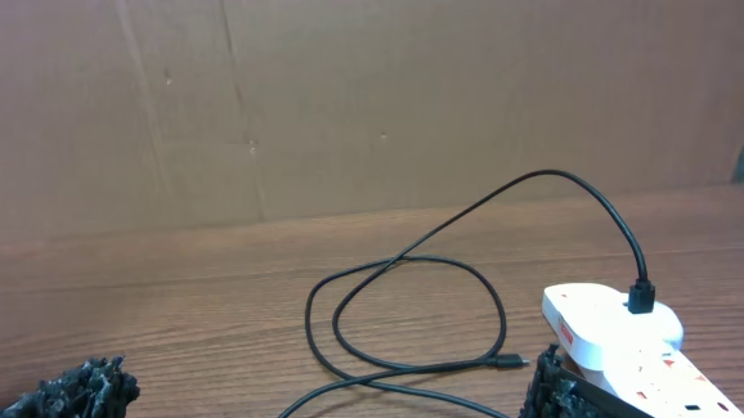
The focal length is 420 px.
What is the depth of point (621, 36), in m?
0.512
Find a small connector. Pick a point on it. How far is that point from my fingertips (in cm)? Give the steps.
Where the fingertips would meet: pixel (327, 382), depth ≈ 9.5 cm
Small connector: pixel (642, 290), depth ≈ 27.3 cm
Ahead = object depth − fingertip depth = 27.3 − 9.5 = 17.8 cm
Right of the fingertips ≈ 20.8 cm
Down from the fingertips ≈ 0.5 cm
Total distance = √(ahead² + right² + down²) = √(17.8² + 20.8² + 0.5²) = 27.4 cm
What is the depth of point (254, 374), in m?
0.357
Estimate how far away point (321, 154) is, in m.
0.609
